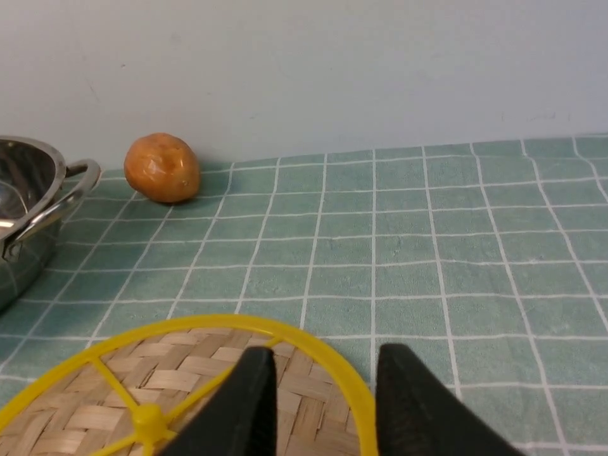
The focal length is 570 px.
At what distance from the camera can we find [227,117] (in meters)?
0.556

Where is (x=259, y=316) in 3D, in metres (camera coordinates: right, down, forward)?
(-0.029, 0.058, 0.374)

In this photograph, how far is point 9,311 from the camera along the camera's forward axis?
0.415m

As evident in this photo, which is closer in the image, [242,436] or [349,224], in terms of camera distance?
[242,436]

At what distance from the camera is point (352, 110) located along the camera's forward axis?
0.536 metres

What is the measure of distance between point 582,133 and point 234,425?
0.528 m

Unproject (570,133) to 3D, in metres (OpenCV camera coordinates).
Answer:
(0.243, -0.086, 0.528)

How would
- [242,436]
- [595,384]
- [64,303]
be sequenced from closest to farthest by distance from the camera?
[242,436]
[595,384]
[64,303]

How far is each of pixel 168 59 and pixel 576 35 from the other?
1.149ft

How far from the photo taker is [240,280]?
0.412 metres

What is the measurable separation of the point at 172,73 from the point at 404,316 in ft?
1.065

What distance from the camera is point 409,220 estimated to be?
17.67 inches

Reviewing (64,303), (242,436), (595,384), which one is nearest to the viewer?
(242,436)

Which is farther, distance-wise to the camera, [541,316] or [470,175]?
[470,175]

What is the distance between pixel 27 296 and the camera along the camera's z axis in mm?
430

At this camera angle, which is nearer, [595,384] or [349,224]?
[595,384]

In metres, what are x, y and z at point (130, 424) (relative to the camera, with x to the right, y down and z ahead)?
(-0.087, 0.099, 0.288)

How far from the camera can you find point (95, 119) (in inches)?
22.65

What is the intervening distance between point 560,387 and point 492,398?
0.114 ft

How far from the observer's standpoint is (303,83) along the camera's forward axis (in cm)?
52.6

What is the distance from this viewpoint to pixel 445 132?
1.770 ft

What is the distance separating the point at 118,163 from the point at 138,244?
0.534ft

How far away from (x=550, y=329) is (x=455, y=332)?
0.053 meters
